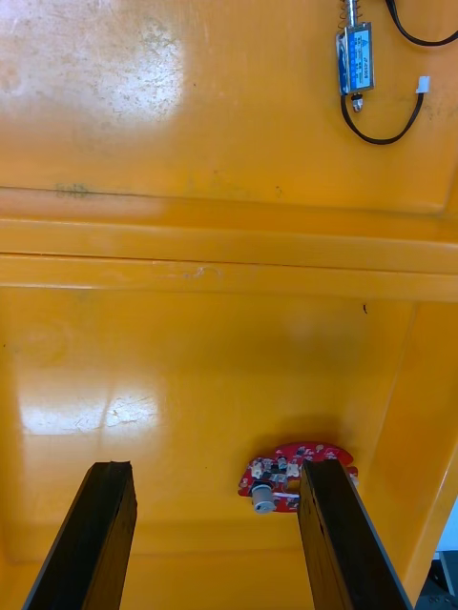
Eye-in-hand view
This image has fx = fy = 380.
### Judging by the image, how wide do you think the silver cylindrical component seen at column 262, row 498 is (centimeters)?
1.6

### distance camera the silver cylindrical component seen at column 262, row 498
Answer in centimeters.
28.5

